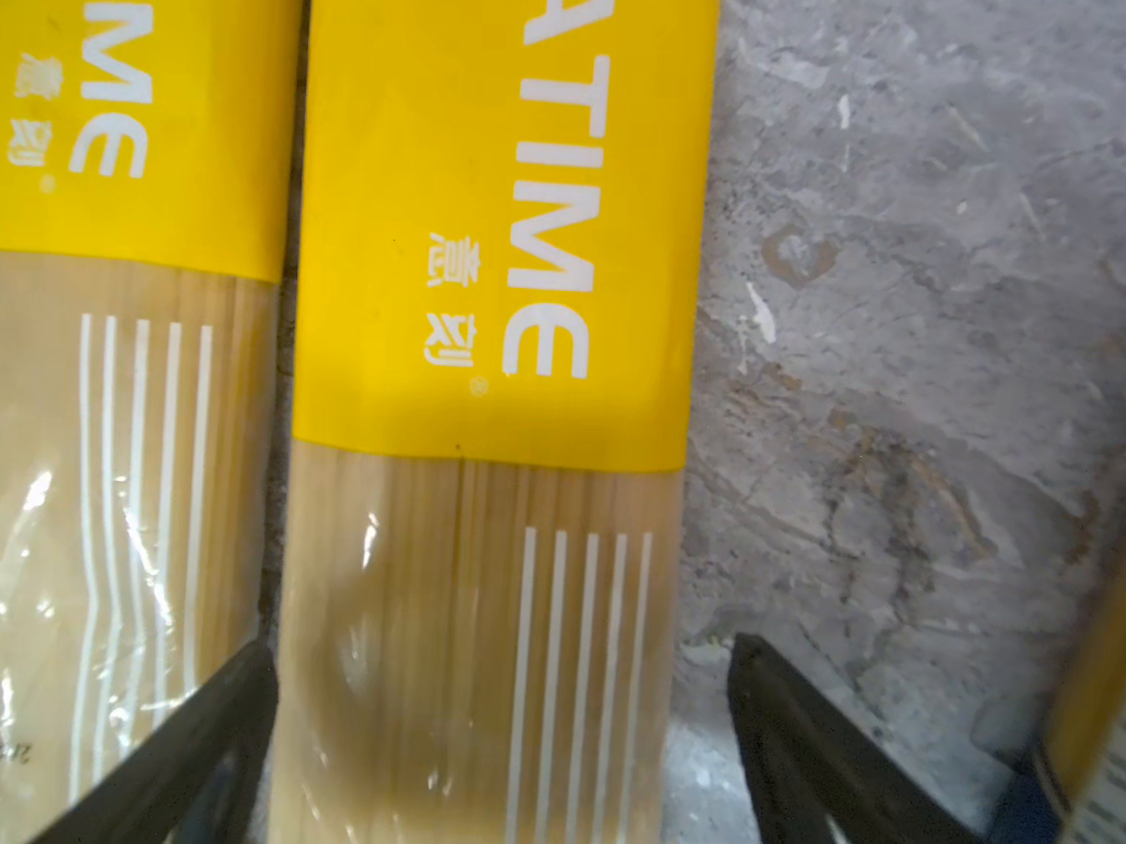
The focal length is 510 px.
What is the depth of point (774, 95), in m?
0.109
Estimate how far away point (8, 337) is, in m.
0.107
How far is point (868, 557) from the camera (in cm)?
10.8
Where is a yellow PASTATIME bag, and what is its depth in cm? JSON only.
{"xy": [512, 56], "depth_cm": 8.9}
